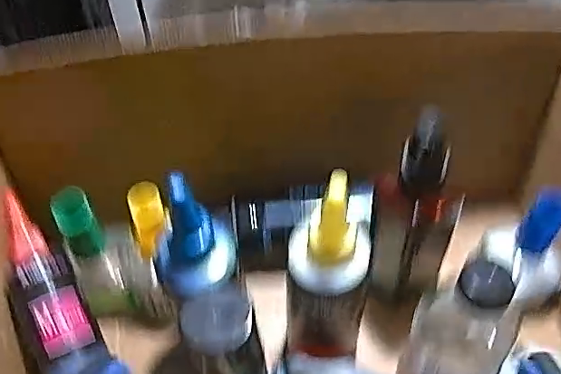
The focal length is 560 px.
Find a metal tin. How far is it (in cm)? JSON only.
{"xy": [216, 323], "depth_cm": 22.9}
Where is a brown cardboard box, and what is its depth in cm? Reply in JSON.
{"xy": [281, 98], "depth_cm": 29.7}
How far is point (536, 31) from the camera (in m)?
0.283
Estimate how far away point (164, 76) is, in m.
0.272
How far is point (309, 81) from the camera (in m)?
0.291
